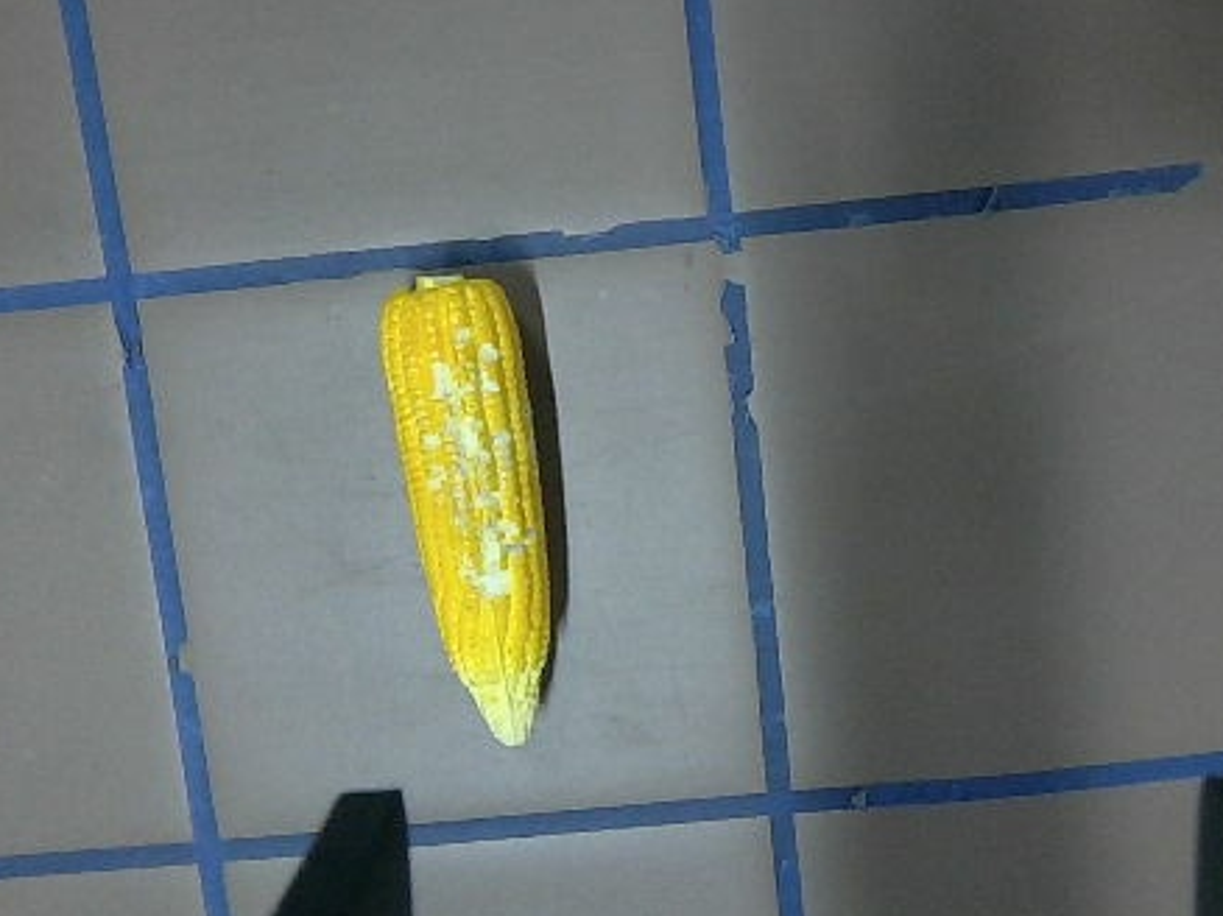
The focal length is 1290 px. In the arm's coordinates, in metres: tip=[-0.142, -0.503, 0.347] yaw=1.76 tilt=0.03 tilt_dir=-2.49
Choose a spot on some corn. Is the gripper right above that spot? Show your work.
Corn: at (450, 353)
Where the gripper would land: (742, 418)
Error right in the image: about -0.105 m
Error up in the image: about 0.032 m
Image right, in the arm's axes = (cos(yaw), sin(yaw)) = (cos(1.76), sin(1.76)) = (-0.188, 0.982)
Image up, in the arm's axes = (-sin(yaw), cos(yaw)) = (-0.982, -0.188)
Move = error right * image right + error up * image up = -0.105 * (-0.188, 0.982) + 0.032 * (-0.982, -0.188) = (-0.012, -0.109) m
Target = tip + move = (-0.142, -0.503) + (-0.012, -0.109) = (-0.154, -0.612) m
Length of the move = sqrt((-0.012)^2 + (-0.109)^2) = 0.110 m
Lined up (within 0.02 m)? 0.110 >= 0.02, so no
